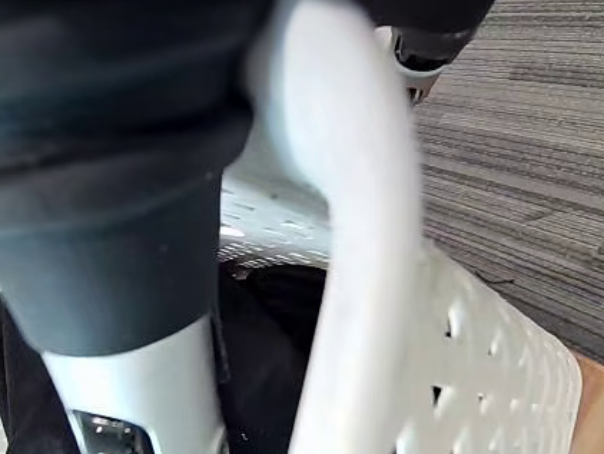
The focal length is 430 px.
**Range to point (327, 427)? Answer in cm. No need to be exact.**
~6 cm.

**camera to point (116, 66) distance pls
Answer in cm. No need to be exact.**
~4 cm.

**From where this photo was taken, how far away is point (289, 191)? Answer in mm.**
~81 mm.

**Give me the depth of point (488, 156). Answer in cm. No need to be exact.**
~65 cm.

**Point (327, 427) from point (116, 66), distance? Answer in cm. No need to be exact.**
~5 cm.

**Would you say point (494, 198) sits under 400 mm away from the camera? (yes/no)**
No.

